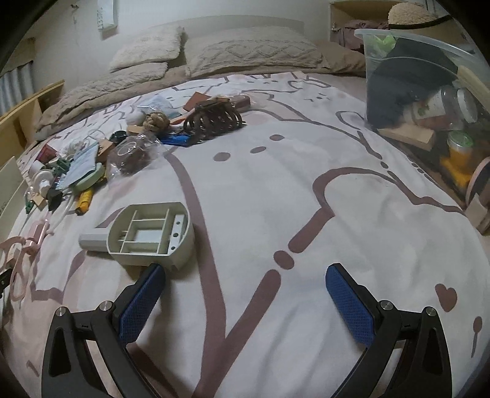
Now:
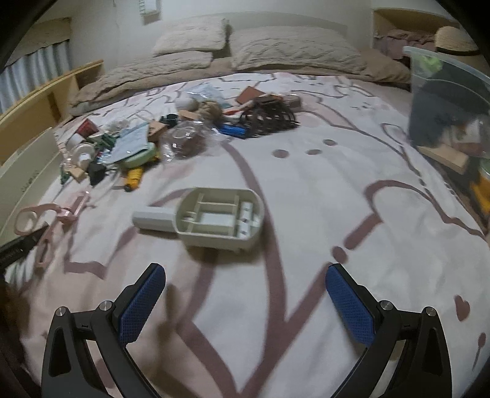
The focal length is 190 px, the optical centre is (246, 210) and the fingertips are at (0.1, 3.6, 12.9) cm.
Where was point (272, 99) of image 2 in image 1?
[216, 101]
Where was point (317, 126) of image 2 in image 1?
[264, 123]
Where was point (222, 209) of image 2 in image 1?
[154, 224]
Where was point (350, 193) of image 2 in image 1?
[296, 188]
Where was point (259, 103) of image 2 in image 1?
[201, 108]
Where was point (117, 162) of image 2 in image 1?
[70, 186]
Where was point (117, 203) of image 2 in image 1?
[71, 228]
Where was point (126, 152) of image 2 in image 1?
[77, 175]
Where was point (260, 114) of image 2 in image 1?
[202, 119]
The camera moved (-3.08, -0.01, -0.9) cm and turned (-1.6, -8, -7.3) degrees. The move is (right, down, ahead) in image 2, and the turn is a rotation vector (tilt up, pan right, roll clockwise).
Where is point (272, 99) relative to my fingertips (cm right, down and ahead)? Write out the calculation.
Same point in image 1: (216, 101)
Lens distortion: too large to triangulate
Depth by eye ~ 25.8 cm
Right of the camera ~ 4.1 cm
Down from the camera ~ -17.6 cm
Offset = (right, down, depth) - fingertips = (4.1, -17.6, 25.8) - (0.1, 3.6, 12.9) = (4.0, -21.2, 12.9) cm
Between the fingers? no
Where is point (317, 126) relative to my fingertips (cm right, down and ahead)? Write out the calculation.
Same point in image 1: (264, 123)
Lens distortion: too large to triangulate
Depth by eye ~ 27.2 cm
Right of the camera ~ 11.5 cm
Down from the camera ~ -13.8 cm
Offset = (right, down, depth) - fingertips = (11.5, -13.8, 27.2) - (0.1, 3.6, 12.9) = (11.4, -17.4, 14.3) cm
Between the fingers? no
